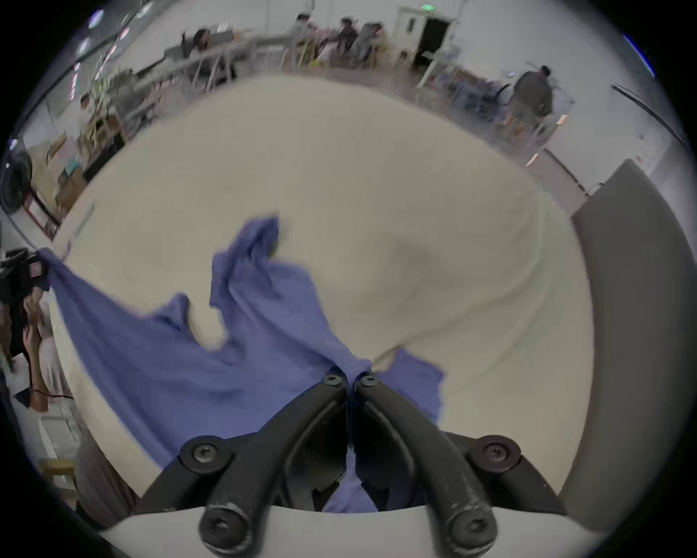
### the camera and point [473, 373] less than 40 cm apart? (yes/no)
yes

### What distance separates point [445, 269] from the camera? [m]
Approximately 0.317 m.

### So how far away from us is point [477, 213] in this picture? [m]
I'd say 0.393 m.

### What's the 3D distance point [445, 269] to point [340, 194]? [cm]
The distance is about 22.2 cm.

